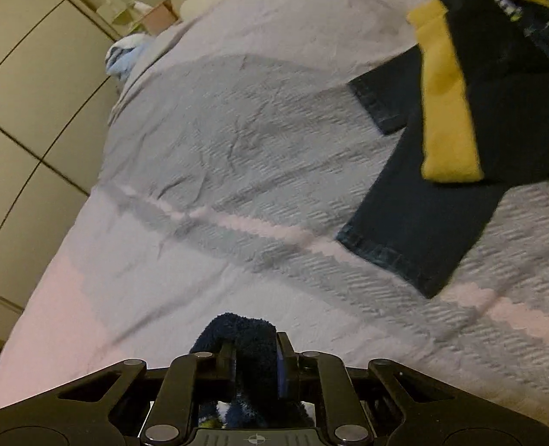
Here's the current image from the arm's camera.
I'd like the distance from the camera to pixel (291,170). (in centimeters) about 43.6 cm
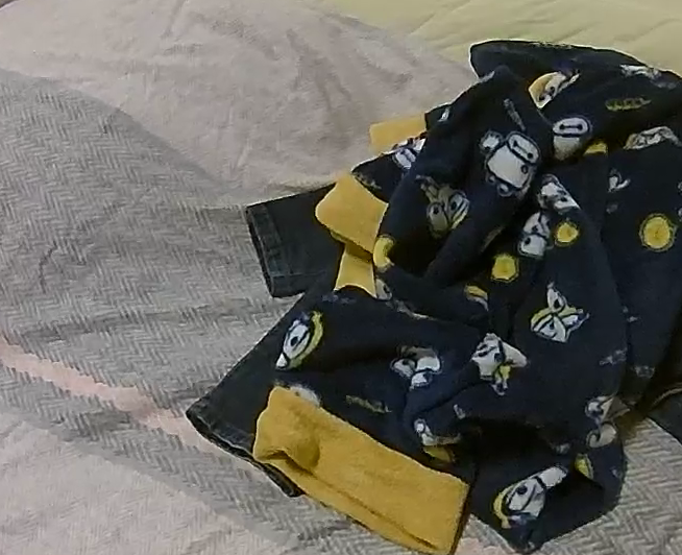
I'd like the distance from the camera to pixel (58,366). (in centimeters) about 65.1 cm
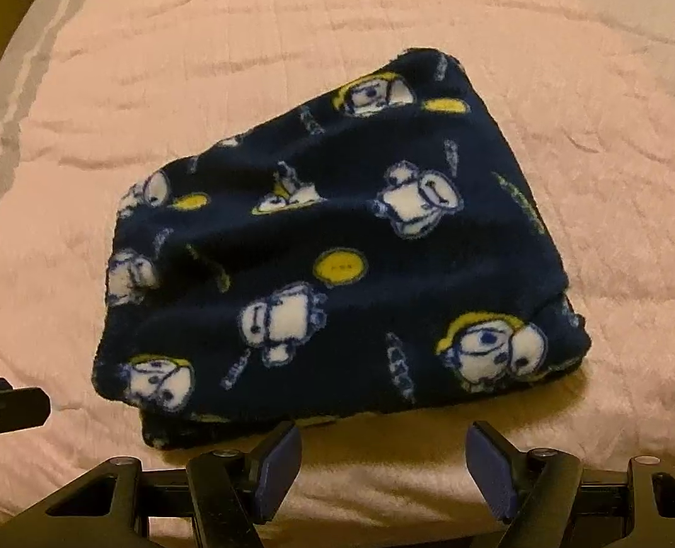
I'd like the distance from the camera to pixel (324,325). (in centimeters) about 25.5 cm
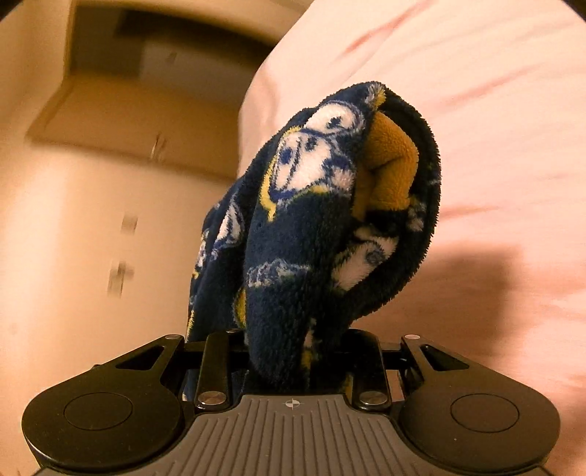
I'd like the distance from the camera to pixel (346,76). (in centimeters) about 45.7 cm
